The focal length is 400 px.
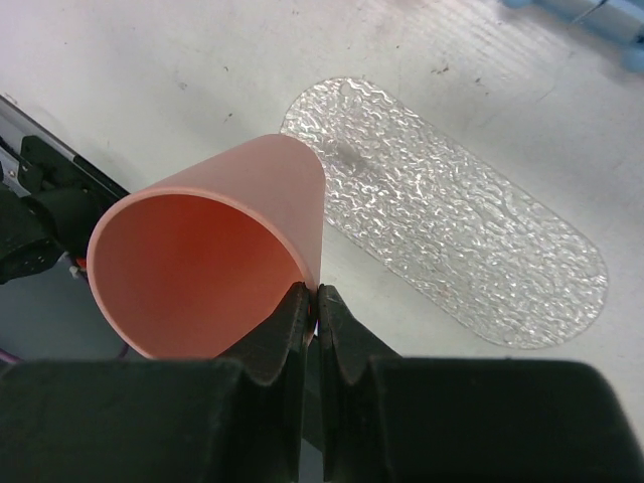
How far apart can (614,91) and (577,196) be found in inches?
2.78

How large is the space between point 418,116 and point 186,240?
0.197 m

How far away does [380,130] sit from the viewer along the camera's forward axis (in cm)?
30.9

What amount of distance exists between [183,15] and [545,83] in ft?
0.941

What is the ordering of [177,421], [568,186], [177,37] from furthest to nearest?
1. [177,37]
2. [568,186]
3. [177,421]

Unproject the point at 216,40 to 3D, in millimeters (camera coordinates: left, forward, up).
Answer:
(86, 328, 167)

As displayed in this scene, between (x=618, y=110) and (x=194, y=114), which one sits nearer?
(x=618, y=110)

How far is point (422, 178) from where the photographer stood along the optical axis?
12.30 inches

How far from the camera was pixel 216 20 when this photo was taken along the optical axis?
32.2cm

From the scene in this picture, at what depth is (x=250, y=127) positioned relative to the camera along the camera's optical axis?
1.141ft

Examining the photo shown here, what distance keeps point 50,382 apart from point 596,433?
4.3cm

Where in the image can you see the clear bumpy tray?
(453,236)

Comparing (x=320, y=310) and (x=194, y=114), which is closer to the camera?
(x=320, y=310)

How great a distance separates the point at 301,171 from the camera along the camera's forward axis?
19.5cm

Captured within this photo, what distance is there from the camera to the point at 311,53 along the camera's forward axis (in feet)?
1.004

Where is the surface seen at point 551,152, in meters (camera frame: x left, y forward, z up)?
(-0.162, 0.274, 0.061)

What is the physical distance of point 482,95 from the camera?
276mm

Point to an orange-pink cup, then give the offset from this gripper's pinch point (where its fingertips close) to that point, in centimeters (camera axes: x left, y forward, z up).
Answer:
(216, 257), offset (5.1, 5.7, 1.0)

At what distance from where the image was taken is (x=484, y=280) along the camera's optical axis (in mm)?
326
